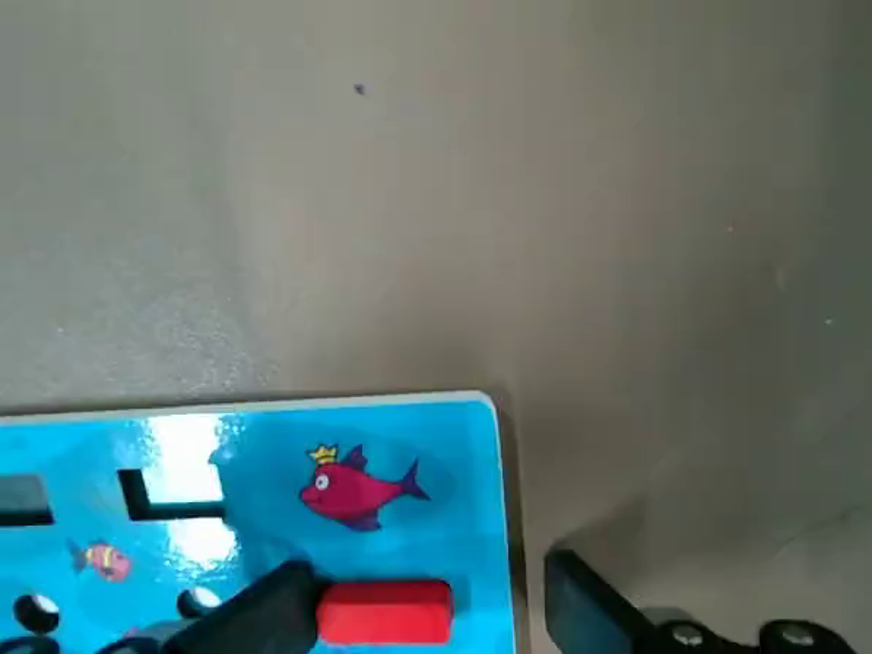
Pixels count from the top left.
The separation between the fingertips and the toy board seen at (419, 514) measures 0.024 m.
